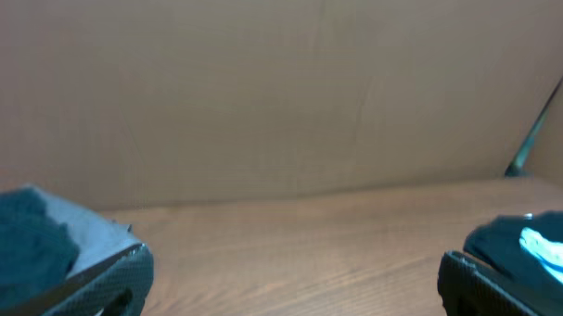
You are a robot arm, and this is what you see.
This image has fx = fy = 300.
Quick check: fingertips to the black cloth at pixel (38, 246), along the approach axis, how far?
~21.5 cm.
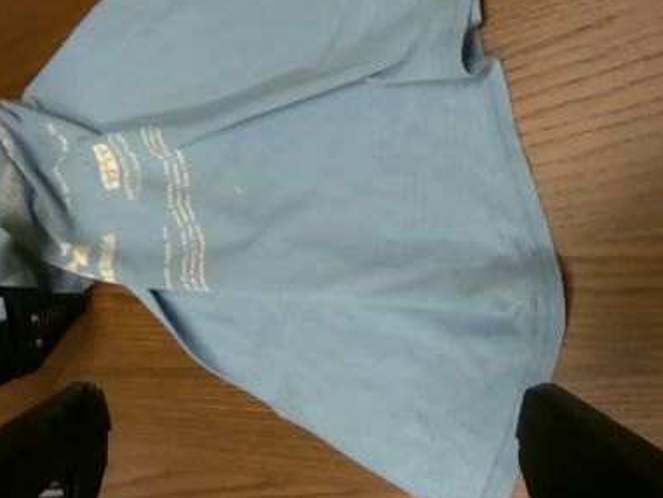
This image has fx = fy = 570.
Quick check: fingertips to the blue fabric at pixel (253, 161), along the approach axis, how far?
~32.6 cm.
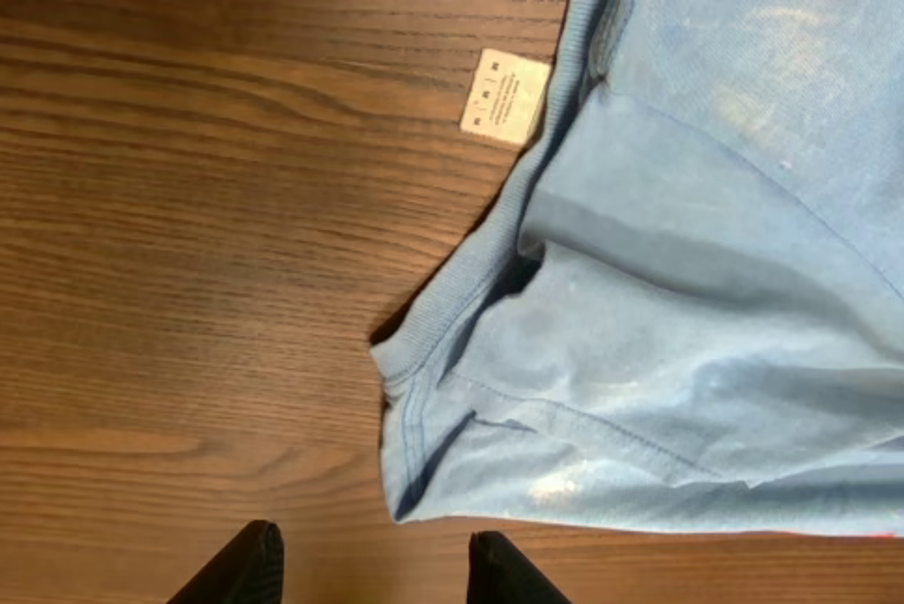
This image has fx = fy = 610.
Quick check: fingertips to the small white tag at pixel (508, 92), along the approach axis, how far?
~14.2 cm.
